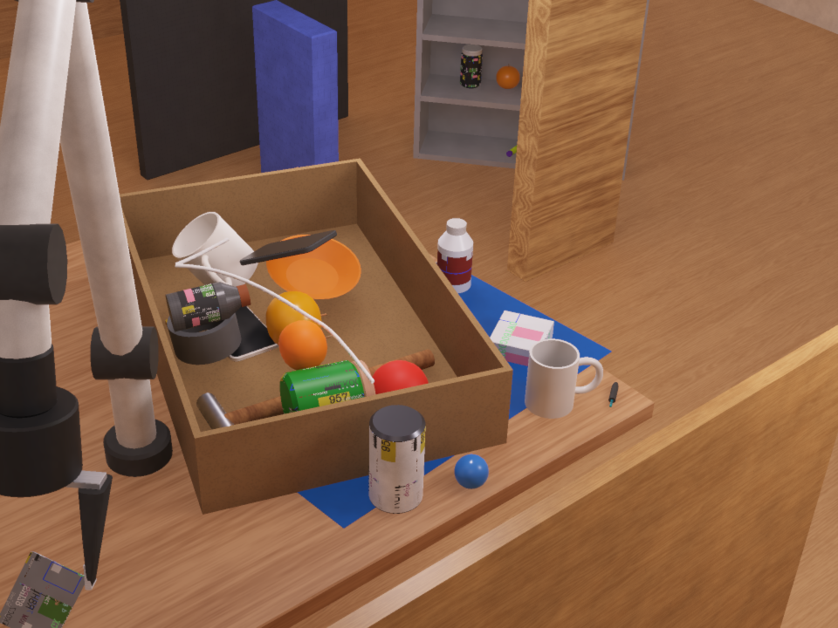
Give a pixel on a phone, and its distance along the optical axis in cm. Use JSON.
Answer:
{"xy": [288, 248], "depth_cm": 170.7}

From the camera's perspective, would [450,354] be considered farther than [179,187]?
No

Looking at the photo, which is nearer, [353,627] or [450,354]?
[353,627]

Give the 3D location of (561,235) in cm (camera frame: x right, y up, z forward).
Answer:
(35.9, 19.6, 300.7)

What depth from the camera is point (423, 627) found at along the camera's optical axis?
1012 millimetres

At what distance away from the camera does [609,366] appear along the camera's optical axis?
272.3 cm

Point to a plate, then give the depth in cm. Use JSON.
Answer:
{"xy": [318, 270], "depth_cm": 180.7}

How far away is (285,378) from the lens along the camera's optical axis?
4.987ft

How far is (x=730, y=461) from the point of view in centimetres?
125.9

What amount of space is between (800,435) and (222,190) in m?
0.97

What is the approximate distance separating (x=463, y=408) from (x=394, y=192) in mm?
1932

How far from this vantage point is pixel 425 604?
1.00m

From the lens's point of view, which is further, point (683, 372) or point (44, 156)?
point (683, 372)

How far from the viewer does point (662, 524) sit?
4.009 feet

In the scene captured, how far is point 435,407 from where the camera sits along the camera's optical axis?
1478mm

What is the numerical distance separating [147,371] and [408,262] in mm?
505

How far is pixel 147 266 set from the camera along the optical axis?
74.04 inches

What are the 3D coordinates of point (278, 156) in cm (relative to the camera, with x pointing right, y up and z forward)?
(-37.1, 41.7, 316.7)

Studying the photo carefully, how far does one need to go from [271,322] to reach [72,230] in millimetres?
1659
